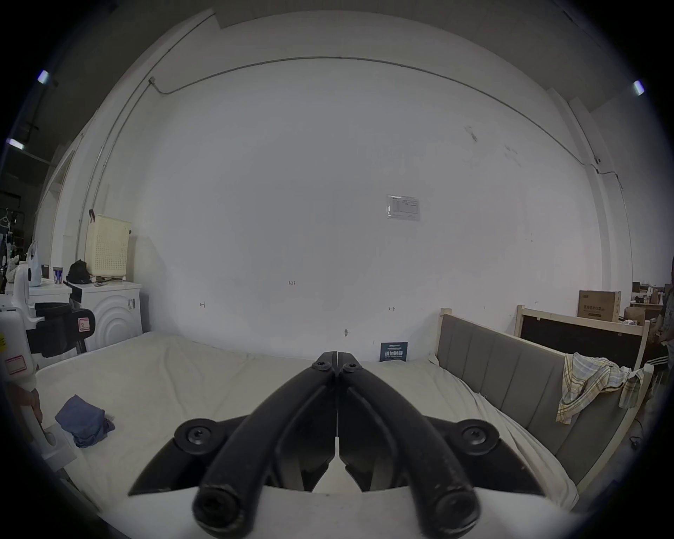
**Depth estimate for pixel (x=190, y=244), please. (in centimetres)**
About 117 centimetres.

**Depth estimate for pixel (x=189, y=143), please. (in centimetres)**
About 118 centimetres.

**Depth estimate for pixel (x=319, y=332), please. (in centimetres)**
About 116 centimetres.

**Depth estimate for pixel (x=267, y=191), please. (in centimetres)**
About 119 centimetres.

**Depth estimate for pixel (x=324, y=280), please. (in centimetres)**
About 117 centimetres.

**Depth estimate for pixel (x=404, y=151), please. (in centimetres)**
About 121 centimetres.

